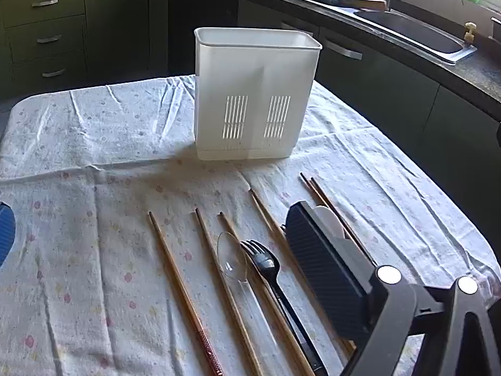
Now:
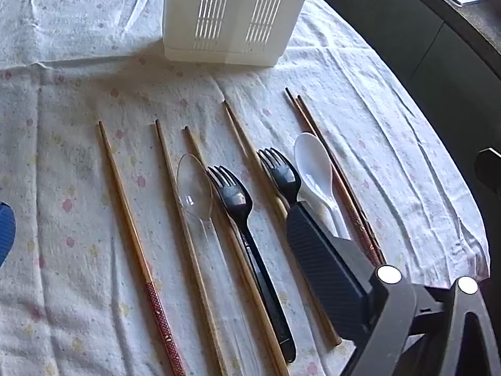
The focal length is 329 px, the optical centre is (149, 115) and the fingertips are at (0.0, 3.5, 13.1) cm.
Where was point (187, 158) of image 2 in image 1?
[224, 235]
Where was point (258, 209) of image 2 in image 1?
[284, 270]
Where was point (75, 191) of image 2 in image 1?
[134, 266]
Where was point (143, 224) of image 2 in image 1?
[192, 288]
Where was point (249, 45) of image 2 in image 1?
[267, 141]
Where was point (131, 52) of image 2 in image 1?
[169, 155]
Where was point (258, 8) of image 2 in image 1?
[272, 110]
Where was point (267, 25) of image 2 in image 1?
[280, 123]
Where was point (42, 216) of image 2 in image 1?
[107, 286]
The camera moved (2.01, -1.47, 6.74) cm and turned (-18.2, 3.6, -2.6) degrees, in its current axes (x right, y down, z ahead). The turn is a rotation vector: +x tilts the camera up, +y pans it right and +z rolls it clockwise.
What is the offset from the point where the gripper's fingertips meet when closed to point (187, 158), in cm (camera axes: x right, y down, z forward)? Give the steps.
Match in image 1: (224, 235)
Lens distortion: too large to triangulate
Estimated depth ≈ 26.3 cm
Right of the camera = (x - centre x) * depth / focal length = (187 - 149) * 26.3 / 329 = 3.0 cm
Down from the camera = (y - centre y) * depth / focal length = (158 - 115) * 26.3 / 329 = 3.4 cm
Offset = (right, down, depth) - fingertips = (3.0, 3.4, 26.3) - (0.0, 3.5, 13.1) = (3.0, -0.1, 13.2) cm
Would closing now pinch that exact spot? no
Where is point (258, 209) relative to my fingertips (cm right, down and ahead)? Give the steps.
Match in image 1: (284, 270)
Lens distortion: too large to triangulate
Estimated depth ≈ 24.4 cm
Right of the camera ≈ 8.6 cm
Down from the camera ≈ 7.5 cm
Offset = (right, down, depth) - fingertips = (8.6, 7.5, 24.4) - (0.0, 3.5, 13.1) = (8.6, 4.0, 11.3) cm
Would closing now pinch that exact spot? no
